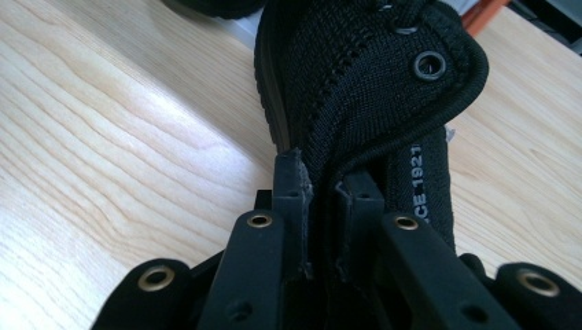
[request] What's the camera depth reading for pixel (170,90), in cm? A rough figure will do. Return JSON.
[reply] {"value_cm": 19}
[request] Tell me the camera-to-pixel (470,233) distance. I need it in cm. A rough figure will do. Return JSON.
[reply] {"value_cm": 21}
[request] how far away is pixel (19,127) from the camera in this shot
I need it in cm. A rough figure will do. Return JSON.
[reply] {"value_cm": 16}
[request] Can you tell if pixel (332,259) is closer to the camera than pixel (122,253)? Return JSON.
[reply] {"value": true}
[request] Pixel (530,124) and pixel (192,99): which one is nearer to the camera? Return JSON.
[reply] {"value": "pixel (192,99)"}
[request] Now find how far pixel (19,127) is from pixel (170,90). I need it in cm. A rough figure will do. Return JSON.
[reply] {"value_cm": 8}
